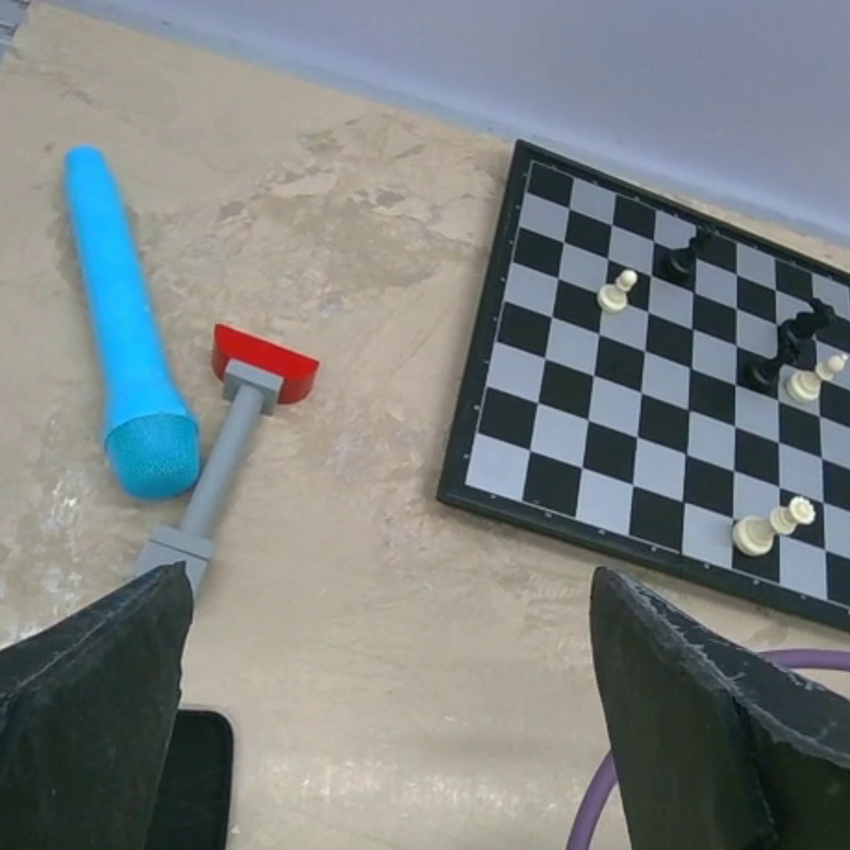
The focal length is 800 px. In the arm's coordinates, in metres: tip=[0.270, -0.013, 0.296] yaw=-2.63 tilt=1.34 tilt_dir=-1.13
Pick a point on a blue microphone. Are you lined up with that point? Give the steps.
Blue microphone: at (150, 425)
Where the gripper would land if lowered straight down: (255, 761)
Offset right in the picture ≈ -0.072 m
Offset up in the picture ≈ 0.152 m
Picture right, in the arm's axes = (cos(yaw), sin(yaw)) = (cos(-2.63), sin(-2.63)) = (-0.872, -0.490)
Picture up, in the arm's axes = (-sin(yaw), cos(yaw)) = (0.490, -0.872)
Move = offset right × picture right + offset up × picture up = -0.072 × (-0.872, -0.490) + 0.152 × (0.490, -0.872) = (0.137, -0.097) m
Goal = tip + move = (0.270, -0.013) + (0.137, -0.097) = (0.407, -0.110) m
Distance to move = √(0.137² + (-0.097)²) = 0.168 m
Lined up (within 0.02 m)? 0.168 ≥ 0.02, so no
